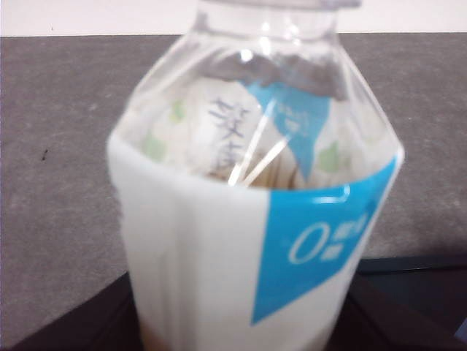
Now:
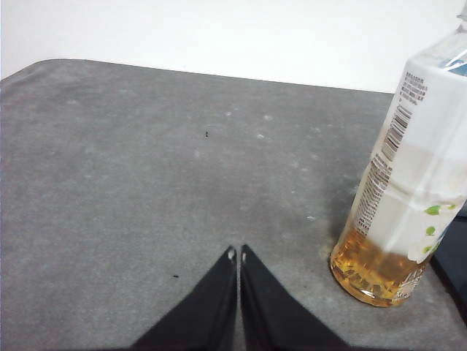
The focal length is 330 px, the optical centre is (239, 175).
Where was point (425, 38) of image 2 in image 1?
out of view
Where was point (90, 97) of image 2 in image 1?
out of view
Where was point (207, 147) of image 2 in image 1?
[35, 183]
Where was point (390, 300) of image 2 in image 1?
out of view
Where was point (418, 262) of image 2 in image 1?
out of view
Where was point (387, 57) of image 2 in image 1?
out of view
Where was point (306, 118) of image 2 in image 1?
hidden
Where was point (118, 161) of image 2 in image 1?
out of view
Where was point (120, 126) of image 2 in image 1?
out of view
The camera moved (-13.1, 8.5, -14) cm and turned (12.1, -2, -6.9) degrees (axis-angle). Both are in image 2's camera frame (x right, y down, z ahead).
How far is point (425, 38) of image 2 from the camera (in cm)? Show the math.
Match in image 1: out of view, so can't triangulate
Depth ≈ 66.7 cm
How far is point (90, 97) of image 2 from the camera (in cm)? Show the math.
Match in image 1: out of view, so can't triangulate
Depth ≈ 53.0 cm
